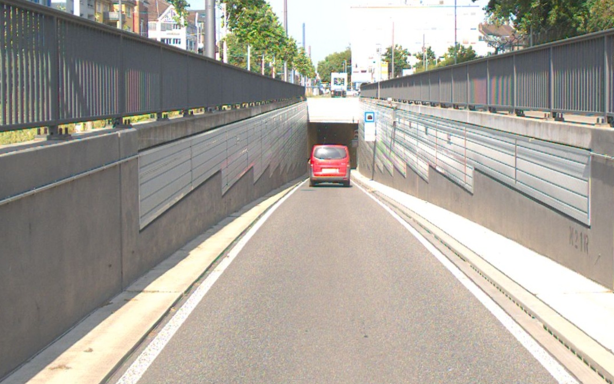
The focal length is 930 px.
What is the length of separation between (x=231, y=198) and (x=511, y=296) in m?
10.9

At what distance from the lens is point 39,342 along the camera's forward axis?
21.3 ft

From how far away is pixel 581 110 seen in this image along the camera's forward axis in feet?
36.9

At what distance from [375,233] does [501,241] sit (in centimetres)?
263

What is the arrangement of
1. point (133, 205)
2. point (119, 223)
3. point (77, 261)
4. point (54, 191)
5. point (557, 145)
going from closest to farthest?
point (54, 191)
point (77, 261)
point (119, 223)
point (133, 205)
point (557, 145)

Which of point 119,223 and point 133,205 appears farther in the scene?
point 133,205

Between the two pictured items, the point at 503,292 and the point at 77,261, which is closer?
the point at 77,261

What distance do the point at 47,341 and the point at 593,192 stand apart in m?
6.03

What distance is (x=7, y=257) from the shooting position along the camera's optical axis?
5.90m

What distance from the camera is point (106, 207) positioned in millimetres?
8415

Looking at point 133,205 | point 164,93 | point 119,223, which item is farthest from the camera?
point 164,93

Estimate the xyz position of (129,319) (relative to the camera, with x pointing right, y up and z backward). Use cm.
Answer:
(-145, -99, -782)

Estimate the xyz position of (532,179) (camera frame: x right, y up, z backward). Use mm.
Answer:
(3159, 160, -12962)

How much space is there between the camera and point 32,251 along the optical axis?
20.7 feet

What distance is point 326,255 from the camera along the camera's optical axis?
12.7 m

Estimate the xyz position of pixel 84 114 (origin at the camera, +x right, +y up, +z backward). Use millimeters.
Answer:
(-2028, 677, -8601)

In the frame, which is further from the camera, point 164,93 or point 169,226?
point 164,93

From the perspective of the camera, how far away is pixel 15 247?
6.01 metres

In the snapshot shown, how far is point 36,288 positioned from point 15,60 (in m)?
1.55

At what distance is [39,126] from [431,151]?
18.7 m

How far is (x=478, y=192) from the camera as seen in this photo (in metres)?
17.6

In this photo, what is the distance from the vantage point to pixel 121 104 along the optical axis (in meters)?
10.1

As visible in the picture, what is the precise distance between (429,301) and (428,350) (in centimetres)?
216
